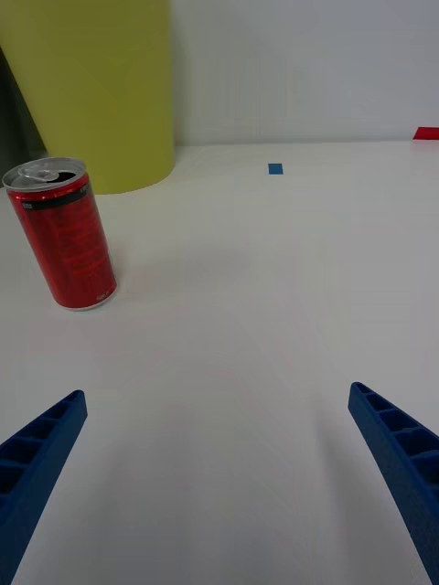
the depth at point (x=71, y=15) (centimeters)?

approximately 31.8 cm

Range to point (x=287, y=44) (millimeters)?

approximately 481 mm

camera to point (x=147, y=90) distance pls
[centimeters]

approximately 39.0 cm

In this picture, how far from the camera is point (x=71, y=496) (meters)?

approximately 0.178 m

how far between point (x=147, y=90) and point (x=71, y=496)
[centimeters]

approximately 38.8 cm

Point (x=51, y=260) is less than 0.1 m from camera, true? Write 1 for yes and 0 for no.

0

